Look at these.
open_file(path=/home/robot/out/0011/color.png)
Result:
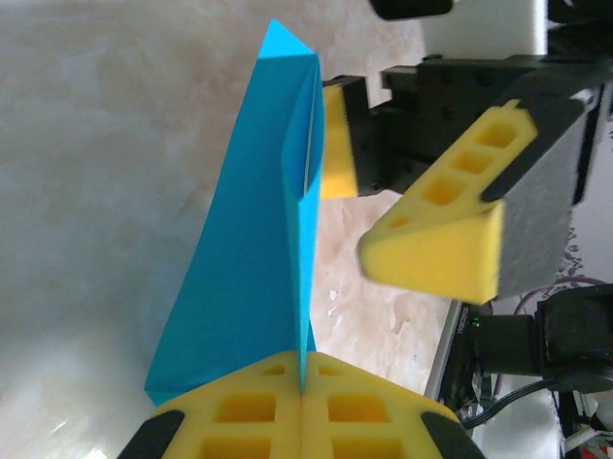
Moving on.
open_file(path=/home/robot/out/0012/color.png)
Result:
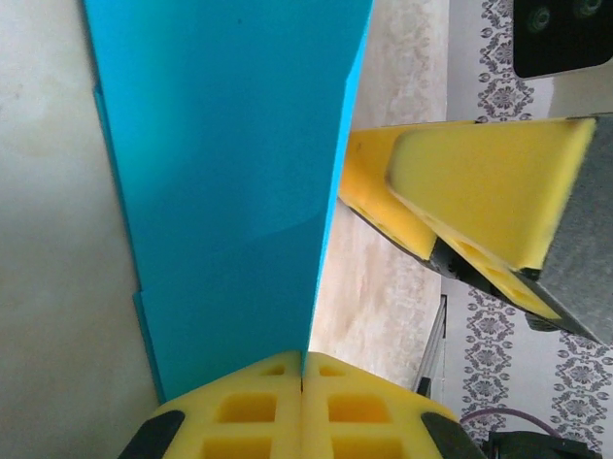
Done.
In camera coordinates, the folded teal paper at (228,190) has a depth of 7.4 cm.
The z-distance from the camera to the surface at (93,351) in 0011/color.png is 12.5 cm.
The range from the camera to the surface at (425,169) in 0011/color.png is 18.2 cm.
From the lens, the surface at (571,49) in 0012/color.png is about 13.8 cm away.
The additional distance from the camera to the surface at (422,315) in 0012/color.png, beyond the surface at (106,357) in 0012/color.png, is 35.4 cm.
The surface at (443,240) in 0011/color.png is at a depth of 10.2 cm.
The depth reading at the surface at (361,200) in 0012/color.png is 13.9 cm.
